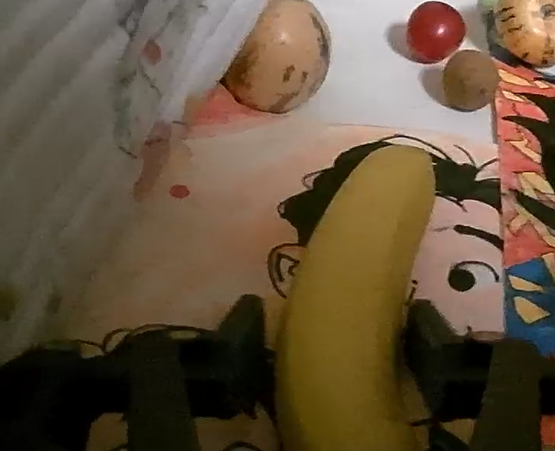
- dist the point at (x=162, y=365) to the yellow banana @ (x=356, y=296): 6.2 centimetres
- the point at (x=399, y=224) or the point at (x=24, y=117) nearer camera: The point at (x=24, y=117)
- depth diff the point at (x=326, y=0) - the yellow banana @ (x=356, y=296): 18.0 centimetres
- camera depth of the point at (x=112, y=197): 14.9 centimetres
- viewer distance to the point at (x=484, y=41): 29.1 centimetres
